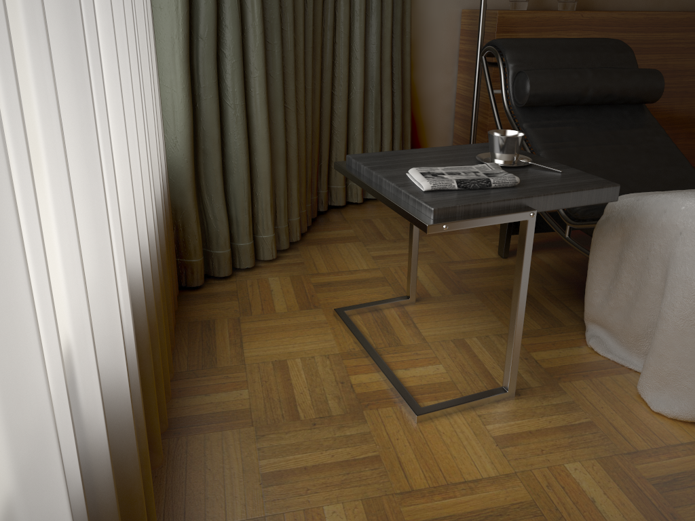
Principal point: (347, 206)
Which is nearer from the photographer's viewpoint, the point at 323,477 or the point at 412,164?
the point at 323,477

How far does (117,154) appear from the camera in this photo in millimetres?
994

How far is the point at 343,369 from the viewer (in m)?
1.60

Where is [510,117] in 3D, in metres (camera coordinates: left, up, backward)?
(-0.61, 0.33, -2.23)

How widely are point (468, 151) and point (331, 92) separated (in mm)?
999

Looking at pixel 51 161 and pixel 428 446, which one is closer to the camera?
pixel 51 161

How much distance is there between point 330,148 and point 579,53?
1112 millimetres

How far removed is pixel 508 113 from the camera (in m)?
2.24

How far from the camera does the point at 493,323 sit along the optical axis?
1.83 metres

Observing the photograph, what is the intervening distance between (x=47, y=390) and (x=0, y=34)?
0.88ft

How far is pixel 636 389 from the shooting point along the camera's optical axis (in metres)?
1.53

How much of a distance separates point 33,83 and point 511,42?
81.0 inches

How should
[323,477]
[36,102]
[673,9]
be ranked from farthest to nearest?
[673,9] → [323,477] → [36,102]

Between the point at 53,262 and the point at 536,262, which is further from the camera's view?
the point at 536,262

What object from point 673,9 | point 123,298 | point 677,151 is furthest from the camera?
point 673,9

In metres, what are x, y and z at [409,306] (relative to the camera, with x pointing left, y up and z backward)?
(-0.20, -0.32, -1.93)

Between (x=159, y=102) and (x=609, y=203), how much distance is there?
1.28 meters

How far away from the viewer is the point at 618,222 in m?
1.63

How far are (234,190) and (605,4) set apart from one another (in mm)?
2494

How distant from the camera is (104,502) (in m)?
0.68

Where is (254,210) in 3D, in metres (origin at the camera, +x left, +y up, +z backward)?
(0.34, -0.01, -2.16)

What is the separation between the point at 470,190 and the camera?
1.38 m

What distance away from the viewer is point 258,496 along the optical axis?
46.6 inches
